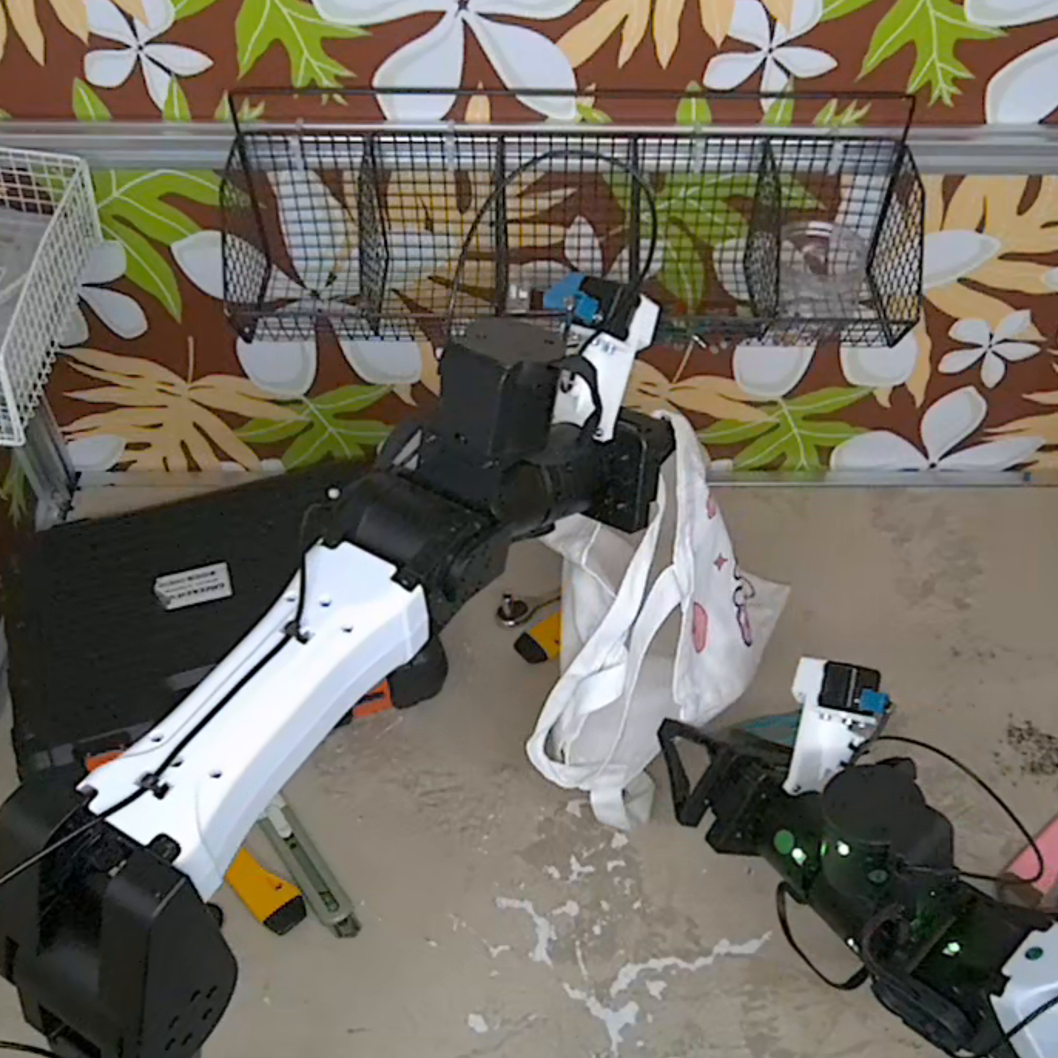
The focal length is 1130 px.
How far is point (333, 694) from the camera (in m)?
0.534
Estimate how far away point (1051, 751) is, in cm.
102.2
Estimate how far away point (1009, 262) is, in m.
1.062
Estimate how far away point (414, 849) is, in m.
0.967
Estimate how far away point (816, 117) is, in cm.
95.4
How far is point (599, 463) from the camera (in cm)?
69.3
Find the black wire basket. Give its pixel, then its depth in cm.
(717, 219), 99.3 cm
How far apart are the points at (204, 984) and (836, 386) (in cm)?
90.8
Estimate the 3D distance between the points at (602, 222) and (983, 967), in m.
0.690
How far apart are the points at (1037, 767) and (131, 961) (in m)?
0.825
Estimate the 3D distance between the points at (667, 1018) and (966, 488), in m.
0.697
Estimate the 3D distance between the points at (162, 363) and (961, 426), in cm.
84.8
